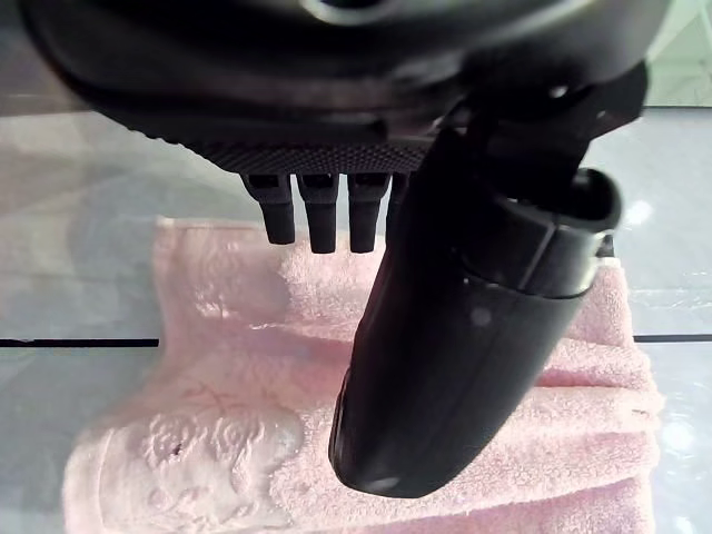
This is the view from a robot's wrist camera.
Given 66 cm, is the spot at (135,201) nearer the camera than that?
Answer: yes
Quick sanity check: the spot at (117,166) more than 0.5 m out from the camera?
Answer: no
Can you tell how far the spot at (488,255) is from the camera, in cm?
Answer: 4
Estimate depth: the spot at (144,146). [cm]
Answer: 30
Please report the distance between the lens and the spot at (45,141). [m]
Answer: 0.30
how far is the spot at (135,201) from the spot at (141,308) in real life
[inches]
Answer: 4
